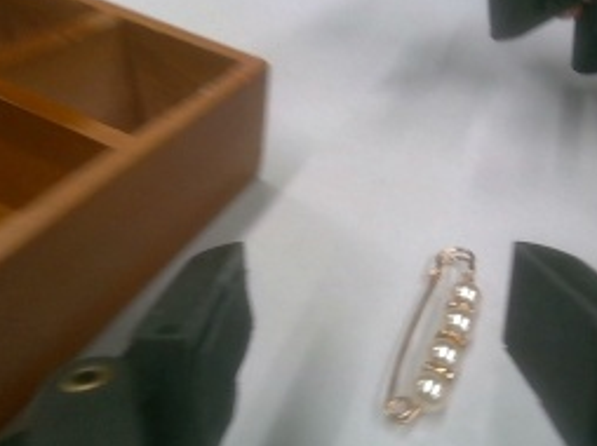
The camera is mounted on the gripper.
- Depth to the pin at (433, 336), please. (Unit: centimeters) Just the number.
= 17.4
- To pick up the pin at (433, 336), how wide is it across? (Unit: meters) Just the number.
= 0.020
